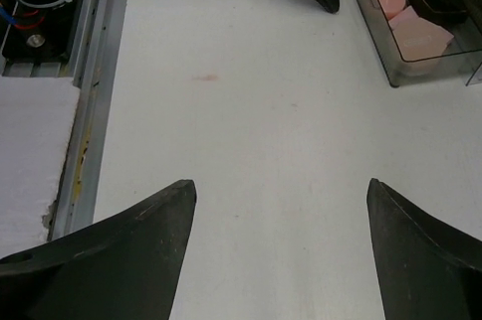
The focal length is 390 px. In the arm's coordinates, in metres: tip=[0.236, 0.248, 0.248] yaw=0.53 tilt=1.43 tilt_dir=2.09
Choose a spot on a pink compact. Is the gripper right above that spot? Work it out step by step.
Pink compact: at (392, 2)
Spot straight below the gripper: (259, 299)
Gap right in the image ~ 0.150 m
Gap up in the image ~ 0.364 m
Image right, in the arm's axes = (cos(yaw), sin(yaw)) = (cos(0.53), sin(0.53)) = (0.863, 0.506)
Image up, in the arm's axes = (-sin(yaw), cos(yaw)) = (-0.506, 0.863)
Move = gap right * image right + gap up * image up = 0.150 * (0.863, 0.506) + 0.364 * (-0.506, 0.863) = (-0.055, 0.390) m
Goal = tip + move = (0.236, 0.248) + (-0.055, 0.390) = (0.181, 0.638) m
Length of the move = sqrt((-0.055)**2 + 0.390**2) = 0.394 m
Lined up (within 0.02 m)? 0.394 >= 0.02, so no
